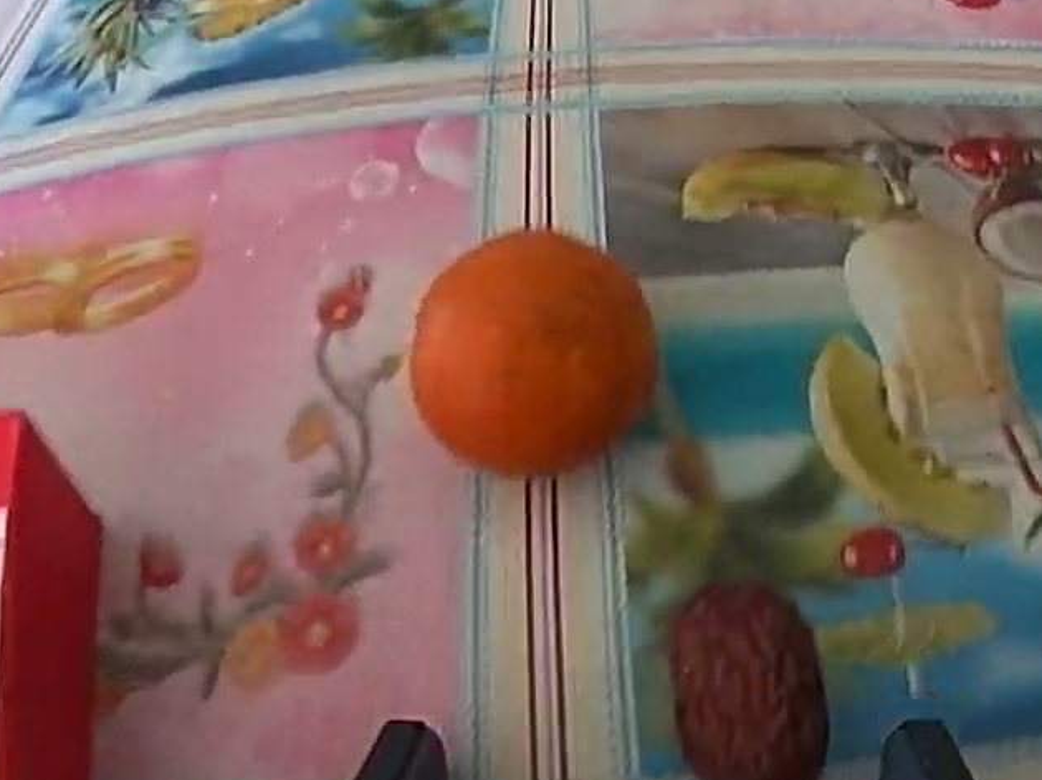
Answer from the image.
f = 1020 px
Q: what sideways direction should the brown round fruit at <746, 675> move in to be centred in the image horizontally?
A: right B: left
A: B: left
Q: Moving the orange at <535, 347> toward the brown round fruit at <746, 675>: is that a move to the left or to the right in this view?
A: left B: right
A: B: right
Q: Image question: is the orange at <535, 347> up or down from the brown round fruit at <746, 675>?
A: up B: down
A: A: up
Q: Is the orange at <535, 347> wider than 2 cm in width?
A: No B: Yes
A: B: Yes
